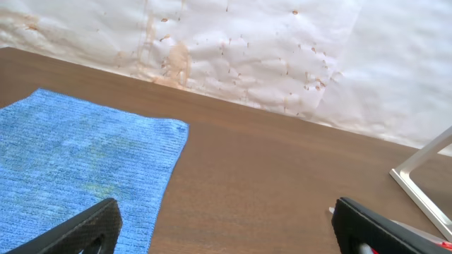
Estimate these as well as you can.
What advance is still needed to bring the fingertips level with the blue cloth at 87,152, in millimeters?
197 millimeters
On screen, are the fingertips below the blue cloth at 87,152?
Yes
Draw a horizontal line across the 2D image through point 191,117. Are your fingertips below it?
Yes
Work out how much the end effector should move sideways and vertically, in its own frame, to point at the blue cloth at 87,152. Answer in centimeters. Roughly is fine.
Left by 21 centimeters, down by 11 centimeters
